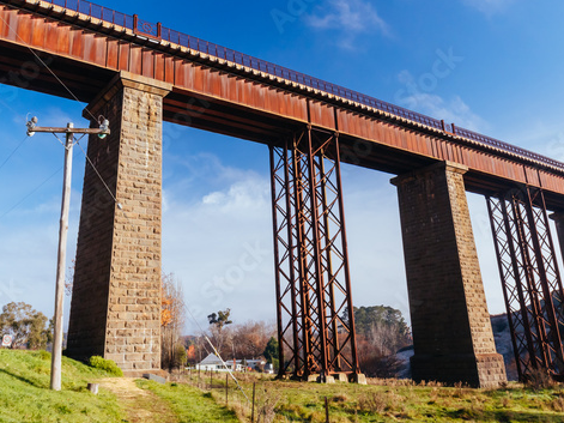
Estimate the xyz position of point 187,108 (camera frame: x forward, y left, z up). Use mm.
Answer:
(21859, 4147, 4561)

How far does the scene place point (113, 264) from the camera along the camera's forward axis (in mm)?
17062

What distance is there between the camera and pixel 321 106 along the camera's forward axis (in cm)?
2520

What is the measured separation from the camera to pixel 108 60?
18.6m

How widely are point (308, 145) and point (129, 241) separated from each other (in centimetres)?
1016

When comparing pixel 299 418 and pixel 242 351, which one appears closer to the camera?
pixel 299 418

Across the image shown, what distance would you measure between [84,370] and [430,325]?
63.2ft

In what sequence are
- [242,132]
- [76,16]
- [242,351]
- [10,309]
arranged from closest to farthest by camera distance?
[76,16] → [242,132] → [10,309] → [242,351]

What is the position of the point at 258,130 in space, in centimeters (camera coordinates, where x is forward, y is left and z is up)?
(2496, 121, 410)

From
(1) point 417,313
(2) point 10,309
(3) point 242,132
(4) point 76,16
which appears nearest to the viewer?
(4) point 76,16

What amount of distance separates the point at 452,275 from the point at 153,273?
16711mm

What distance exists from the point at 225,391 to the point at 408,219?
17293 millimetres

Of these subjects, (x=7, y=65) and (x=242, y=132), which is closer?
(x=7, y=65)

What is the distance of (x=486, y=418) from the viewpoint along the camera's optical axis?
17.3m

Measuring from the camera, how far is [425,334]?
29031mm

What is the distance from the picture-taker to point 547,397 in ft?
74.6

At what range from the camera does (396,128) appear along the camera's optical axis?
2819cm

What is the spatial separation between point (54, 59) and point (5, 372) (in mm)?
10757

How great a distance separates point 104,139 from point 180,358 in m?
35.9

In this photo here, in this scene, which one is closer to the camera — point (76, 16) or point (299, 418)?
point (299, 418)

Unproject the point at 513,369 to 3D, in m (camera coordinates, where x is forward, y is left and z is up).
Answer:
(53.60, -22.46, -15.05)

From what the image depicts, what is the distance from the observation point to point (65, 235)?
508 inches

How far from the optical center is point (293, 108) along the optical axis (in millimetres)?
23965
